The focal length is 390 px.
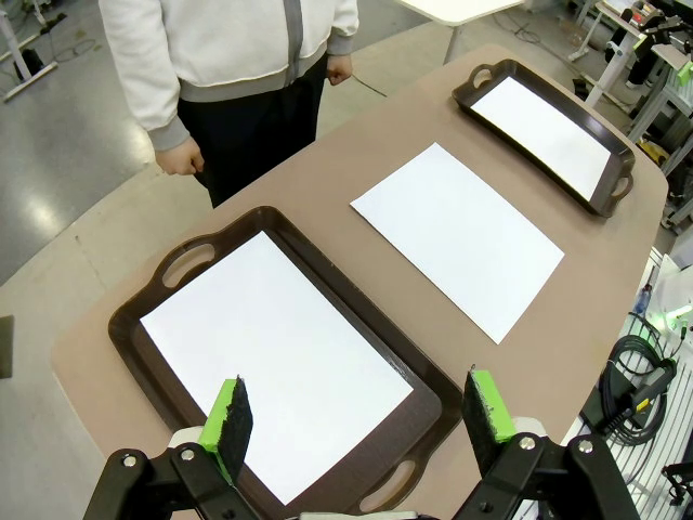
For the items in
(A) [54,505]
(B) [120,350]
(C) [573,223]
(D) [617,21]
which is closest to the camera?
(B) [120,350]

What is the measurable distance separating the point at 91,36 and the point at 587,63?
400.7cm

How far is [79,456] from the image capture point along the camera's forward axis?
1.09 m

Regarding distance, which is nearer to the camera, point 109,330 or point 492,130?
point 109,330

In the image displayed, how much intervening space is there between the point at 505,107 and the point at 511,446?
79.8cm

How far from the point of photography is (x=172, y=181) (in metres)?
1.63

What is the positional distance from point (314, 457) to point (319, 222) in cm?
32.2

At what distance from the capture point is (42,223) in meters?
1.49

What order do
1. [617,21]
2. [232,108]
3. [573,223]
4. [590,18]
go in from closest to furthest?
[573,223]
[232,108]
[617,21]
[590,18]

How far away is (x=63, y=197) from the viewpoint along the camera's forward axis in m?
1.55

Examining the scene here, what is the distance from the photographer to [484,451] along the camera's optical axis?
105 mm

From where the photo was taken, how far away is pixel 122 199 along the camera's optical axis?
157.4cm

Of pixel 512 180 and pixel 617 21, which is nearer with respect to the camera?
pixel 512 180

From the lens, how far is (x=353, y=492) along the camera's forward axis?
403mm

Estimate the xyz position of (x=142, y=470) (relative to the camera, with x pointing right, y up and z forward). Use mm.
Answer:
(-52, -52, 81)

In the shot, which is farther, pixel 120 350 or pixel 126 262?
pixel 126 262

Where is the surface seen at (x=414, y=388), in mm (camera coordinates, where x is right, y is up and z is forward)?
(85, -154, 467)

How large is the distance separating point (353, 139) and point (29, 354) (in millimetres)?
1569

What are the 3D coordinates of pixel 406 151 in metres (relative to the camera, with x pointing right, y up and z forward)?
(0.104, 0.194, 0.646)

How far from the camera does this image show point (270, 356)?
0.47m

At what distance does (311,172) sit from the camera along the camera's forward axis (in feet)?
1.99

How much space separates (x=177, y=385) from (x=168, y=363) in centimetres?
3.0

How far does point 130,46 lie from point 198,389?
19.17 inches
